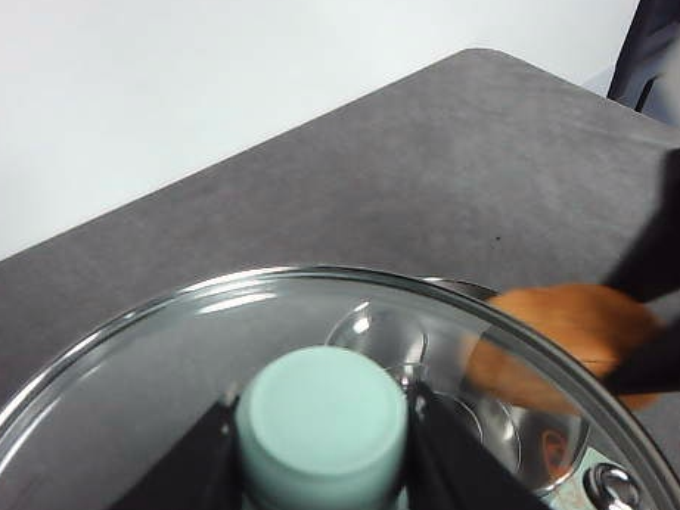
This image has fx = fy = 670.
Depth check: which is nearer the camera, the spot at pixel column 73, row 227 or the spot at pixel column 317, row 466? The spot at pixel column 317, row 466
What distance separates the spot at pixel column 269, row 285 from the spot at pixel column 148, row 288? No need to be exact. 18in
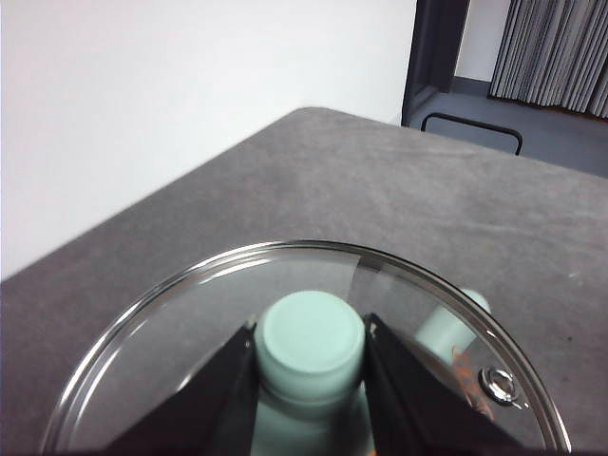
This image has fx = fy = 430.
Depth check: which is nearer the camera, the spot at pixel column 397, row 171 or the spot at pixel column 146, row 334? The spot at pixel column 146, row 334
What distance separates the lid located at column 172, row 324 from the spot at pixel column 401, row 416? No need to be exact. 4in
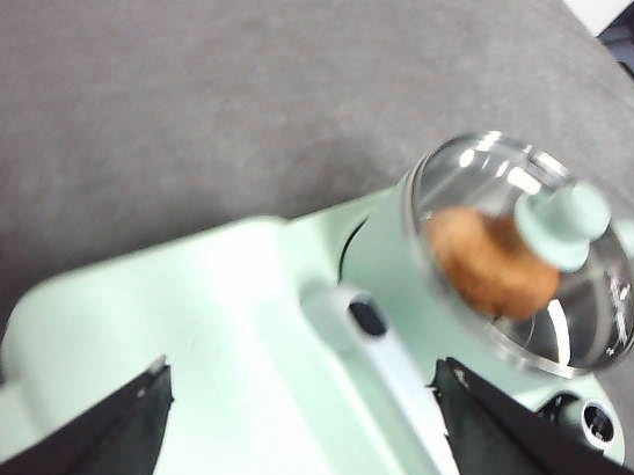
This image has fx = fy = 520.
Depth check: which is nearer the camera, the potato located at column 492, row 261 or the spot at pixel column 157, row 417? The spot at pixel column 157, row 417
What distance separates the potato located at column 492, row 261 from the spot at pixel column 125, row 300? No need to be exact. 8in
